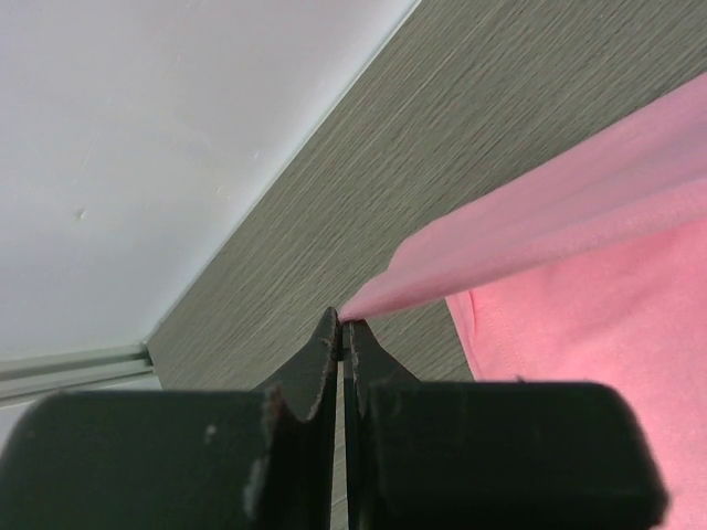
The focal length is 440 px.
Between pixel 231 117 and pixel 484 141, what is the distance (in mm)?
160

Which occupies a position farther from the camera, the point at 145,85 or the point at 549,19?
the point at 145,85

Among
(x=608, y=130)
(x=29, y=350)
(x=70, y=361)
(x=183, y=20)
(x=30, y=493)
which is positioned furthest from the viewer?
(x=70, y=361)

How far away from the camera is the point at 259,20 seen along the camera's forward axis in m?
0.24

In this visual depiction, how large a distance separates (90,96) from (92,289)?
18.5cm

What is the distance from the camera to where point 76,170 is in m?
0.26

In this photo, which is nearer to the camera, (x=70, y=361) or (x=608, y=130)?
(x=608, y=130)

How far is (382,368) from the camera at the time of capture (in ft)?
0.31

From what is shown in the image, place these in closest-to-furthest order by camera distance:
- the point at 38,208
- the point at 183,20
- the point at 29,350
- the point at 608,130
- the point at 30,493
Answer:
the point at 30,493 → the point at 608,130 → the point at 183,20 → the point at 38,208 → the point at 29,350

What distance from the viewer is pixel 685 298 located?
0.18 meters

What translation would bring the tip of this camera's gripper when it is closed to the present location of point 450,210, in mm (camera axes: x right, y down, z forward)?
(57, -51, 96)

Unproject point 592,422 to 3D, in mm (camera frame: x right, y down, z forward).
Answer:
(18, 12, 33)

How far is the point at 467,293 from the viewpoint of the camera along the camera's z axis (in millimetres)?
237

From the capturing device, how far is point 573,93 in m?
0.21

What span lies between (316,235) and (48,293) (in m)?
0.22

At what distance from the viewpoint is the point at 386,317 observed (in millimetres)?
269

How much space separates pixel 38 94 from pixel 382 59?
0.19 m

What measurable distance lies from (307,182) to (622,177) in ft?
0.64

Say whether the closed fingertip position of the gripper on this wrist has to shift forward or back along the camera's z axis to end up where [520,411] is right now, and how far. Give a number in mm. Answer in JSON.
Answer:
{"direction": "back", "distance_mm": 116}

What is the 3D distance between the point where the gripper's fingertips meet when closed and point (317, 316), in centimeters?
15.6

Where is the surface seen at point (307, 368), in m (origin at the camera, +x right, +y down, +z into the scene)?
(-0.010, 0.022, 0.096)

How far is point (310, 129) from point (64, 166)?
0.16 metres

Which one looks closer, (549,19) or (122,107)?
(549,19)

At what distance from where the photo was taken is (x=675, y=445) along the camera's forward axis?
18.2cm

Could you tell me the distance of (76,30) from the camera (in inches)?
7.81

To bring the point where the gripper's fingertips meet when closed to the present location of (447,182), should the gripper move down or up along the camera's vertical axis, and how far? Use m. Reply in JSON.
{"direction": "up", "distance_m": 0.066}

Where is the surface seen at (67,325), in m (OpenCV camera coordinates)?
(-0.252, 0.051, 0.378)
